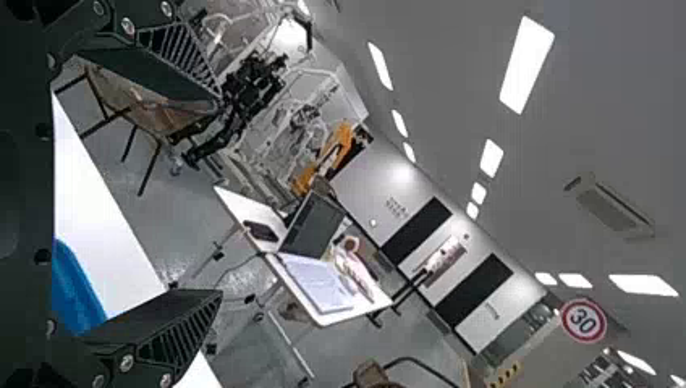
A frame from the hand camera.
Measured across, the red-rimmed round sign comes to 0.46 metres.
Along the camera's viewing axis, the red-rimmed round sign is 3.94 metres out.
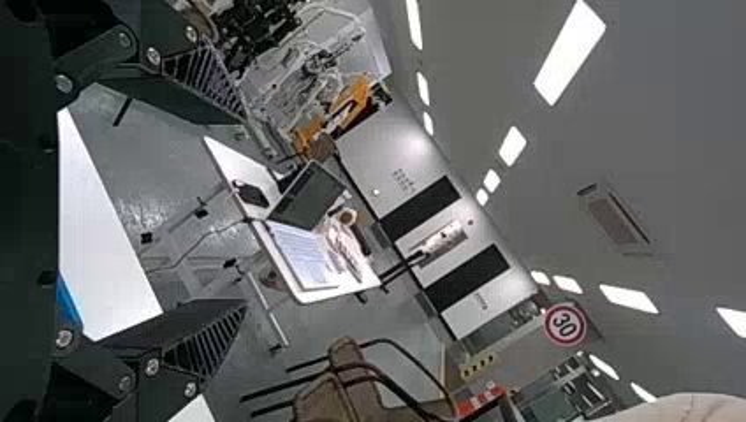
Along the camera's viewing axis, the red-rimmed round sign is 4.33 metres out.
